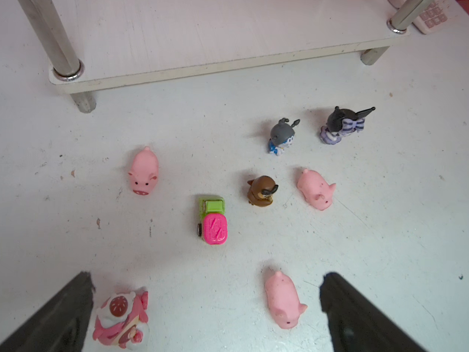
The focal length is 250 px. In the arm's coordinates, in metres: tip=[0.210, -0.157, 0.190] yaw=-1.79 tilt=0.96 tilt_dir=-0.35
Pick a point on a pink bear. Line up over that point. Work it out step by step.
Pink bear: at (120, 317)
Where the gripper would land: (175, 285)
Offset right in the image ≈ -0.044 m
Offset up in the image ≈ -0.020 m
Image right, in the arm's axes = (cos(yaw), sin(yaw)) = (cos(-1.79), sin(-1.79)) = (-0.217, -0.976)
Image up, in the arm's axes = (-sin(yaw), cos(yaw)) = (0.976, -0.217)
Move = offset right × image right + offset up × image up = -0.044 × (-0.217, -0.976) + (-0.020) × (0.976, -0.217) = (-0.010, 0.047) m
Target = tip + move = (0.210, -0.157) + (-0.010, 0.047) = (0.200, -0.110) m
Distance to move = √((-0.010)² + 0.047²) = 0.048 m
Lined up to begin with (within 0.02 m)? 0.048 ≥ 0.02, so no
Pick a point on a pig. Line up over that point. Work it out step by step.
Pig: at (284, 300)
Where the gripper would land: (175, 285)
Offset right in the image ≈ 0.104 m
Offset up in the image ≈ -0.014 m
Image right, in the arm's axes = (cos(yaw), sin(yaw)) = (cos(-1.79), sin(-1.79)) = (-0.217, -0.976)
Image up, in the arm's axes = (-sin(yaw), cos(yaw)) = (0.976, -0.217)
Move = offset right × image right + offset up × image up = 0.104 × (-0.217, -0.976) + (-0.014) × (0.976, -0.217) = (-0.036, -0.098) m
Target = tip + move = (0.210, -0.157) + (-0.036, -0.098) = (0.174, -0.255) m
Distance to move = √((-0.036)² + (-0.098)²) = 0.104 m
Lined up to begin with (within 0.02 m)? 0.104 ≥ 0.02, so no
